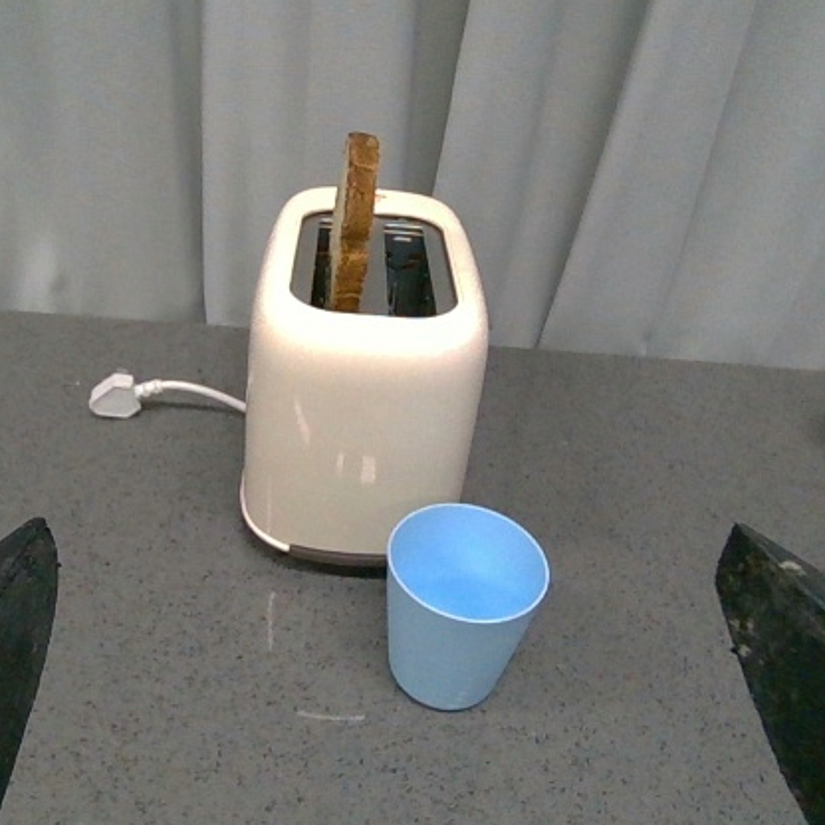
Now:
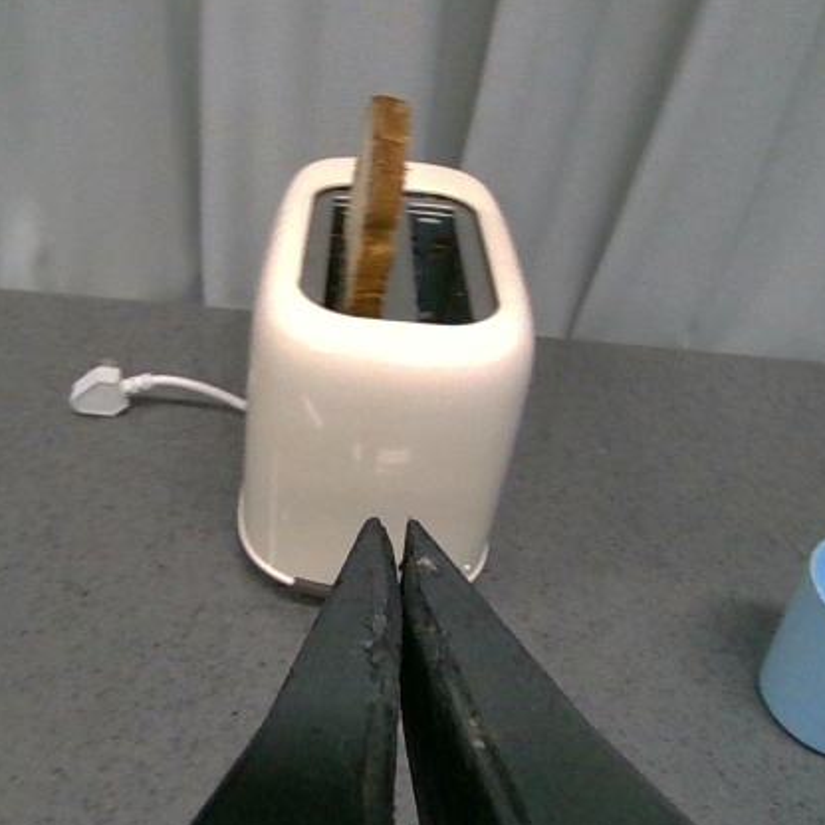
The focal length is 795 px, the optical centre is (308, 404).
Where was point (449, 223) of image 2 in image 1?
[419, 241]
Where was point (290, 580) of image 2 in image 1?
[286, 546]
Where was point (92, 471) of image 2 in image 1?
[110, 463]
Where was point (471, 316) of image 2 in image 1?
[434, 311]
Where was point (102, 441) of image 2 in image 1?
[118, 439]
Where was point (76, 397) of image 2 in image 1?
[94, 401]
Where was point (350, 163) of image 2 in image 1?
[332, 191]
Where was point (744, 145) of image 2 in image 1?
[681, 172]
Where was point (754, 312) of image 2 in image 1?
[702, 321]
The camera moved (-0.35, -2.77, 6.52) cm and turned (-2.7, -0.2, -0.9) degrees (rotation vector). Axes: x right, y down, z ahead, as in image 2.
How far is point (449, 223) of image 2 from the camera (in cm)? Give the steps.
Same point in image 1: (419, 241)
Lens distortion: small
Corrected for the turn = (419, 241) rotated by (2.7, 0.2, 0.9) degrees = (426, 203)
Disparity in x = 426 - 449 = -23 px
Pixels from centre = 426 - 308 = 118 px
Depth = (focal length * move right - pixels from centre * move ahead) / disparity = (795 * (-0.35) - 118 * 6.52) / (-23) = (-278.25 - 769.36) / (-23) = -1047.61 / (-23) = 45.5 cm
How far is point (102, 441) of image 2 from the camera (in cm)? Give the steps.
Same point in image 1: (118, 439)
Lens distortion: small
Corrected for the turn = (118, 439) rotated by (2.7, 0.2, 0.9) degrees = (121, 399)
Disparity in y = 399 - 441 = -42 px
Pixels from centre = 399 - 404 = -5 px
Depth = (focal length * move down - pixels from centre * move ahead) / disparity = (795 * (-2.77) - (-5) * 6.52) / (-42) = (-2202.15 - (-32.6)) / (-42) = -2169.55 / (-42) = 51.7 cm
